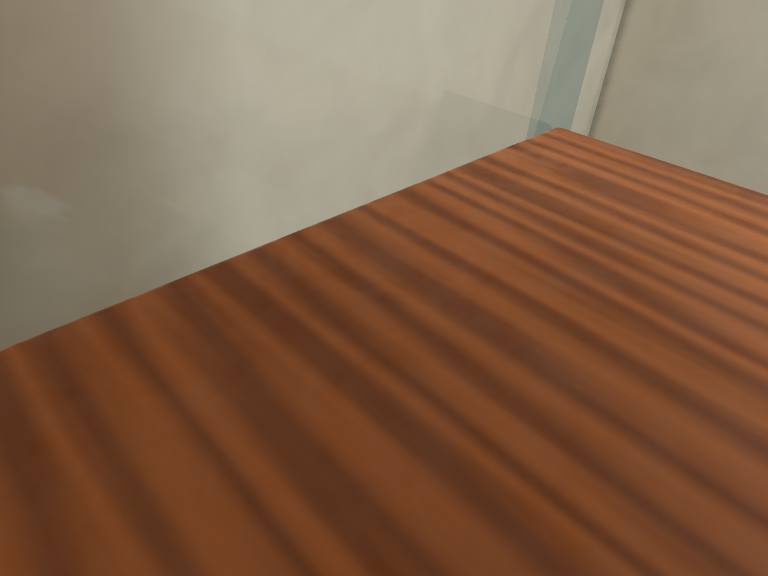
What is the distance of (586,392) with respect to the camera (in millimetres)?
303

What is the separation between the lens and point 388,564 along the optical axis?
22.0cm

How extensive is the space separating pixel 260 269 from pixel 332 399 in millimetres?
132

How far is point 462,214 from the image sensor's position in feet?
1.519

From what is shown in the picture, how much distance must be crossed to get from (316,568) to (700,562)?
0.159m

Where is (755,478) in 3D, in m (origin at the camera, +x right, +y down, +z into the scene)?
(0.178, 0.091, 0.263)

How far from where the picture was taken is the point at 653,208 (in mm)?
491

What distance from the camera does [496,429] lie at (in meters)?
0.278

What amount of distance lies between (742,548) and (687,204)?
0.350 meters

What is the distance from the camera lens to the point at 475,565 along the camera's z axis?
0.727 feet

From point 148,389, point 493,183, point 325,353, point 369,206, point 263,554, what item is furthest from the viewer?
point 493,183

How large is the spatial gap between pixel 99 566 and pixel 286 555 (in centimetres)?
7.2

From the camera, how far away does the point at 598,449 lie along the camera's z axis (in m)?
0.272

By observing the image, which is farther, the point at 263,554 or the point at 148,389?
the point at 148,389

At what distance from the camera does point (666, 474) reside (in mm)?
262

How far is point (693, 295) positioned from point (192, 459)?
341 millimetres

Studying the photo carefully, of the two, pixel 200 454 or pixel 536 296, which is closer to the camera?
pixel 200 454

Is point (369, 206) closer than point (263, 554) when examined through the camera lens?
No

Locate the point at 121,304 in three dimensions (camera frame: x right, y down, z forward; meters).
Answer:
(-0.165, 0.010, 0.344)

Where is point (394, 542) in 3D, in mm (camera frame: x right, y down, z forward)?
(4, 106, 228)

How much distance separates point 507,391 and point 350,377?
0.087m

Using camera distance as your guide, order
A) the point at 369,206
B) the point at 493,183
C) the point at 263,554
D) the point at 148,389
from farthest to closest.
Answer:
1. the point at 493,183
2. the point at 369,206
3. the point at 148,389
4. the point at 263,554

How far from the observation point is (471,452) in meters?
0.266
